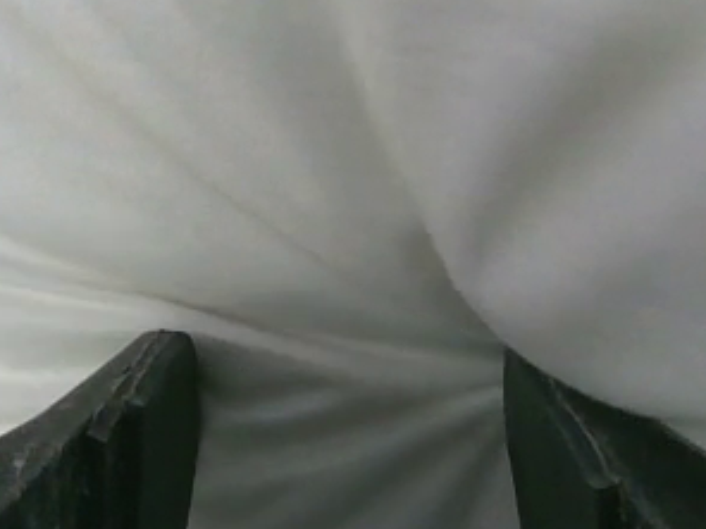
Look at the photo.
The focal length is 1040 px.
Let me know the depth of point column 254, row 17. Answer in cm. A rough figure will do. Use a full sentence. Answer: The distance from the camera to point column 254, row 17 is 13 cm.
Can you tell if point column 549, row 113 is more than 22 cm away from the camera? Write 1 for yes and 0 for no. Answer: 0
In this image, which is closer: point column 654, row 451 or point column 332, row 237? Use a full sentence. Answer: From the camera's viewpoint, the closer of point column 654, row 451 and point column 332, row 237 is point column 654, row 451.
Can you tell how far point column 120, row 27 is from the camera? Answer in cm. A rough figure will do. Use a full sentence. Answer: The z-distance from the camera to point column 120, row 27 is 14 cm.
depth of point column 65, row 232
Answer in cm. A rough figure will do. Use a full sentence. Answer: From the viewpoint of this photo, point column 65, row 232 is 15 cm away.
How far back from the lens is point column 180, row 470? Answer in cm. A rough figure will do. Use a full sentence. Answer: In camera coordinates, point column 180, row 470 has a depth of 13 cm.
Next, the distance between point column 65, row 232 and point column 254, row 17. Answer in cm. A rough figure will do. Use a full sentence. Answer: A straight line from point column 65, row 232 to point column 254, row 17 would be 4 cm long.
